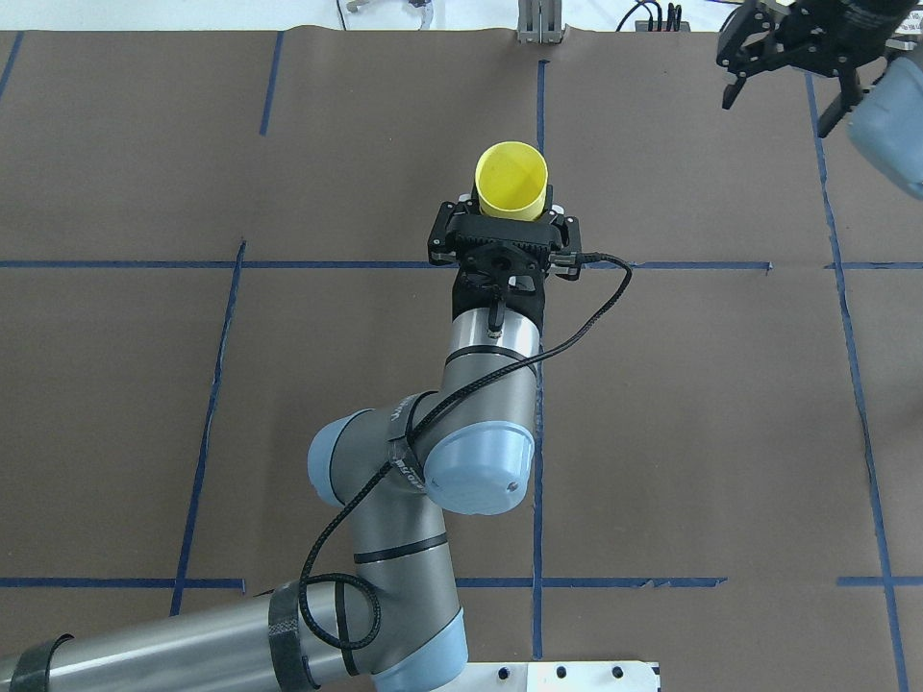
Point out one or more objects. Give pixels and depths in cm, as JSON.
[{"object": "aluminium frame post", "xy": [539, 21], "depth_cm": 99.0}]
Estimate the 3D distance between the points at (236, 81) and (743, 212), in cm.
76.5
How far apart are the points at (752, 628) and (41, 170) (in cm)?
110.7
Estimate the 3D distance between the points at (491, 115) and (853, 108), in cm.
55.7
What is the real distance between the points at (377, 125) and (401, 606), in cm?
71.3
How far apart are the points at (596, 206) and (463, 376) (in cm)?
49.5
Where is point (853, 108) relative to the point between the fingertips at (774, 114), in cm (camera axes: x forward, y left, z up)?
-3.7, -5.4, -0.7
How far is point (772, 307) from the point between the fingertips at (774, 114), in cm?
33.3
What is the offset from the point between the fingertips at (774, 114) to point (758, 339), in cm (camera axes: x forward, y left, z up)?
26.0, -6.3, -20.0
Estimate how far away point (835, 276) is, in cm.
89.7
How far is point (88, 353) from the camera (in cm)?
84.6
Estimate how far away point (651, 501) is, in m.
0.79
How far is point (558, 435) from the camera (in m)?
0.82
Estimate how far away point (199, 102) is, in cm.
98.8
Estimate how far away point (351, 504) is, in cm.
52.9
